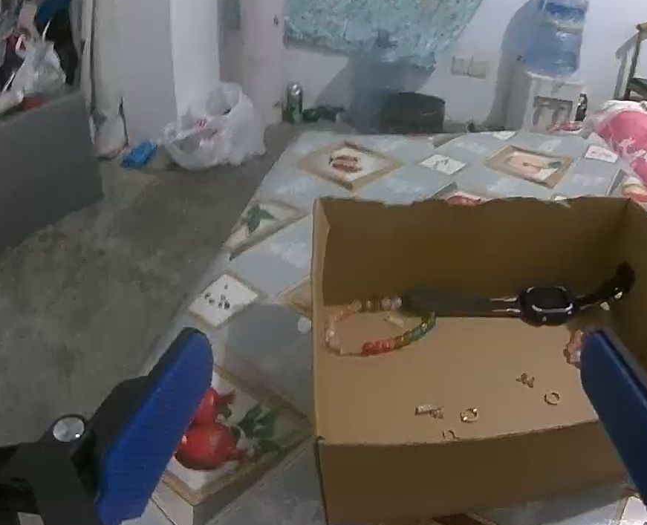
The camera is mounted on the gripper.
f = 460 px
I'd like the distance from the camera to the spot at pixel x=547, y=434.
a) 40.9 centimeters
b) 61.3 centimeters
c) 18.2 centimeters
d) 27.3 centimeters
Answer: c) 18.2 centimeters
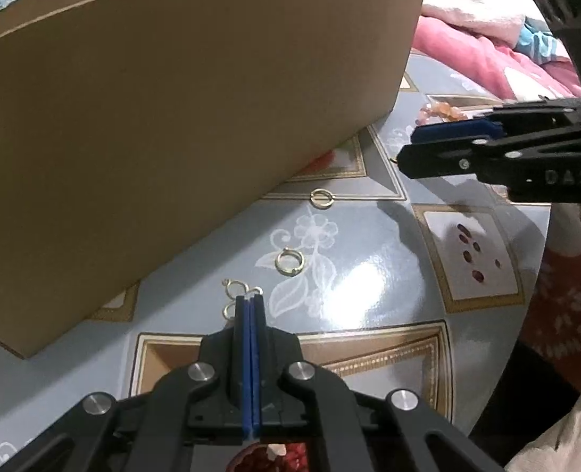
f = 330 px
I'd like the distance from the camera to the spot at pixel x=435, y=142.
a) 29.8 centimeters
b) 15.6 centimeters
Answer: b) 15.6 centimeters
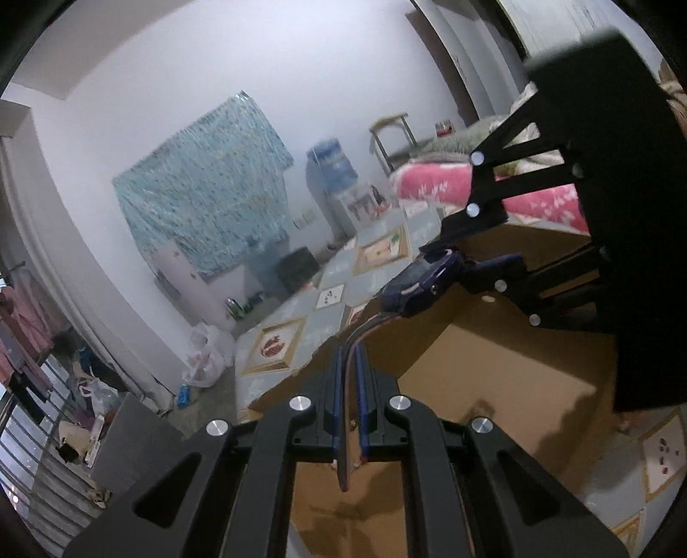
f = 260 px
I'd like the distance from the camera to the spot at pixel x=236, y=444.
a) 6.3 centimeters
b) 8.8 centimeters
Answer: a) 6.3 centimeters
